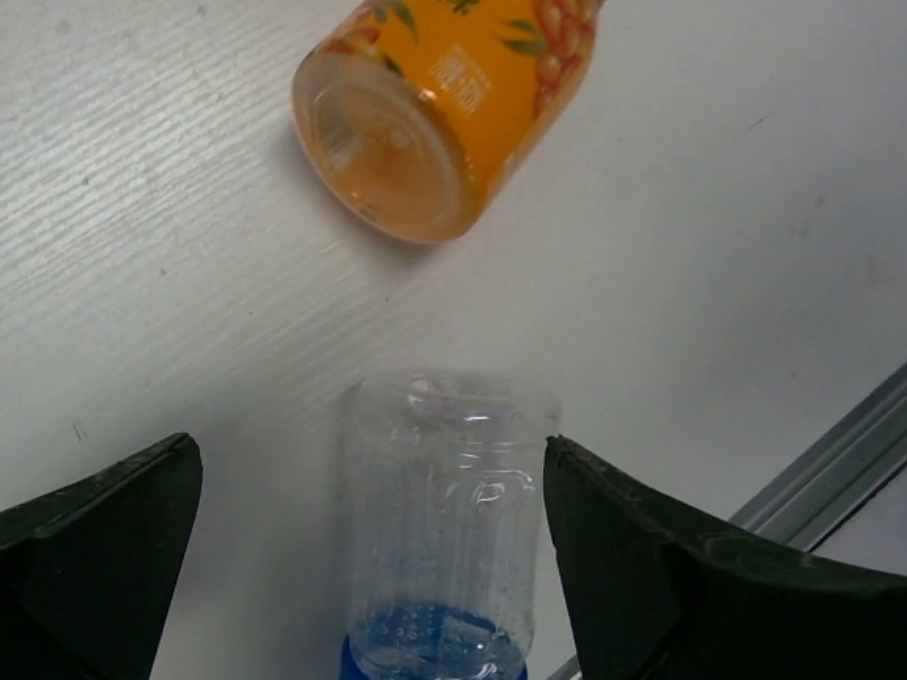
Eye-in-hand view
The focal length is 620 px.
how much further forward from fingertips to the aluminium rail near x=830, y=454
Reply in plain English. The forward distance from the fingertips along the tool axis to the aluminium rail near x=830, y=454 is 8.9 cm.
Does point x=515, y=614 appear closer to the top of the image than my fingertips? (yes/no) No.
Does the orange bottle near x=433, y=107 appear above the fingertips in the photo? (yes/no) Yes.
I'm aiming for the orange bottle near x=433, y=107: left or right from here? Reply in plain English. Measured against the claw, the orange bottle near x=433, y=107 lies right.
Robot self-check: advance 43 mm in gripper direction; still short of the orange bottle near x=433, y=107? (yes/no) yes
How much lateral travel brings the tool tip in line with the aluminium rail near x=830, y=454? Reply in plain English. The left/right displacement of the aluminium rail near x=830, y=454 relative to the tool tip is 23.0 cm to the right.
